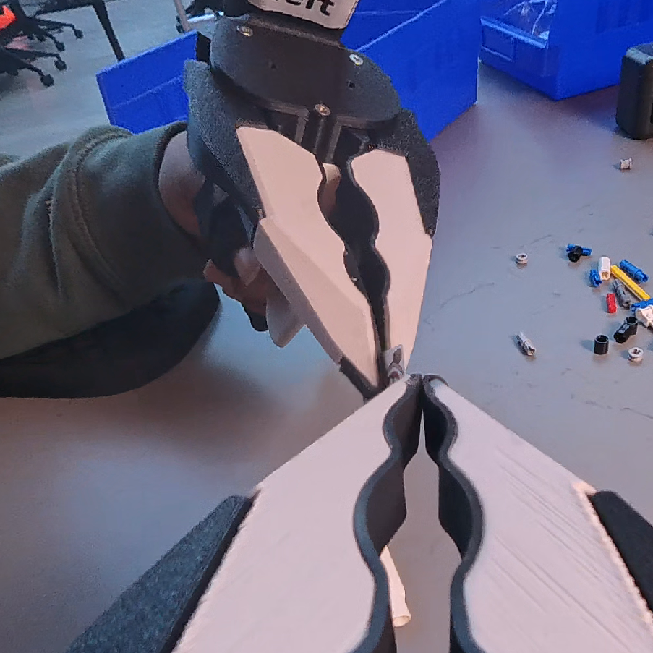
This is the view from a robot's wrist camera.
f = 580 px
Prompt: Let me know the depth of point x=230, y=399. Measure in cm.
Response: Close to 33.9 cm.

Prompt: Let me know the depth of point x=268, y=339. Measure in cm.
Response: Close to 38.0 cm.

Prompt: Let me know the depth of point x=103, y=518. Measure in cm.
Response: Close to 28.7 cm.

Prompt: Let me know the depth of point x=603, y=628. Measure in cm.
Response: Close to 6.2 cm.

